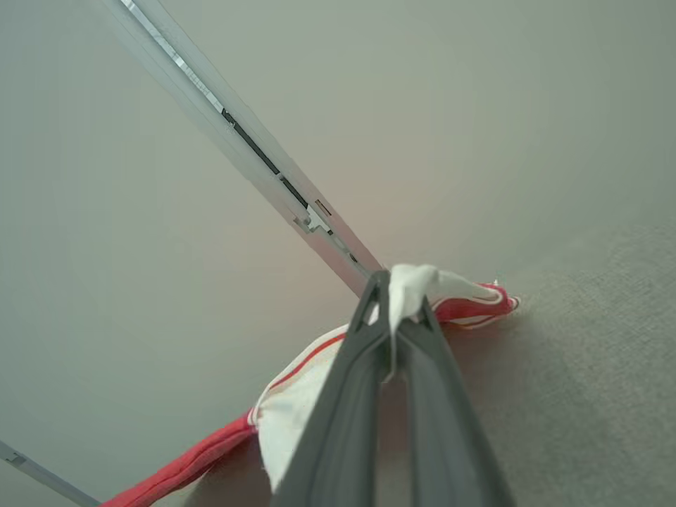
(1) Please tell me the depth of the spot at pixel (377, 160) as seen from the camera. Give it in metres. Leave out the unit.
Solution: 0.554
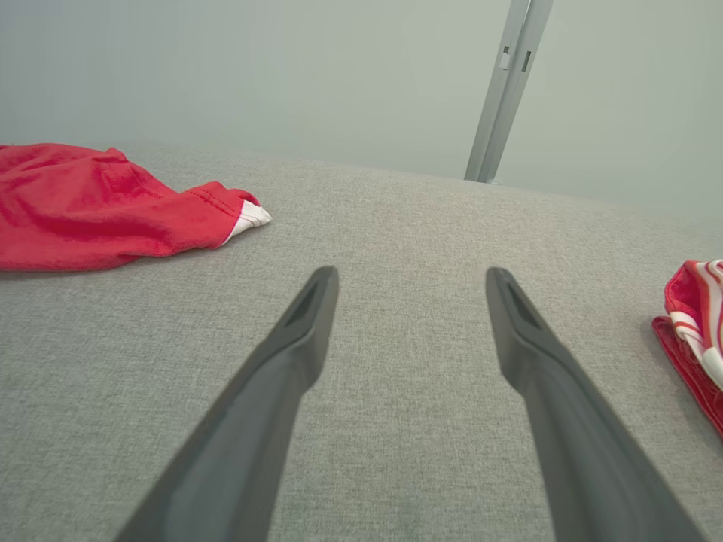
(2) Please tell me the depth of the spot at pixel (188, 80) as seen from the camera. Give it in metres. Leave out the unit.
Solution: 0.678
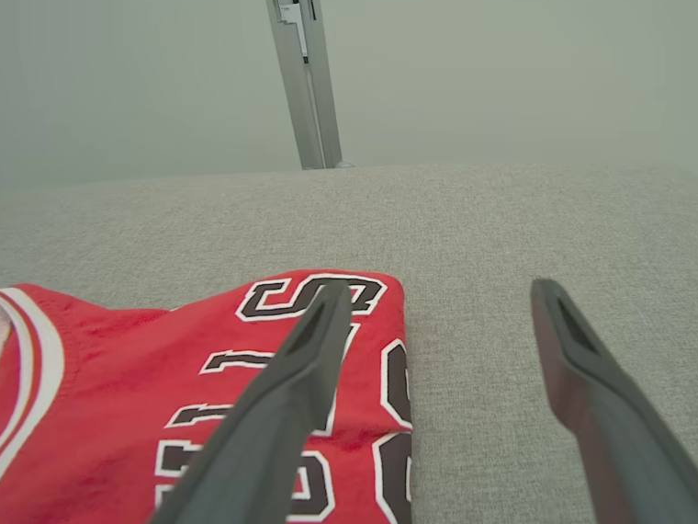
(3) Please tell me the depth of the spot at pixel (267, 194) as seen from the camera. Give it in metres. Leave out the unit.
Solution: 0.423
